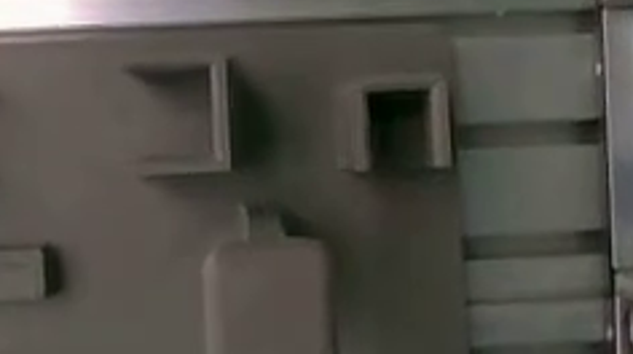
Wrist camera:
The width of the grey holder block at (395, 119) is 1.4 inches.
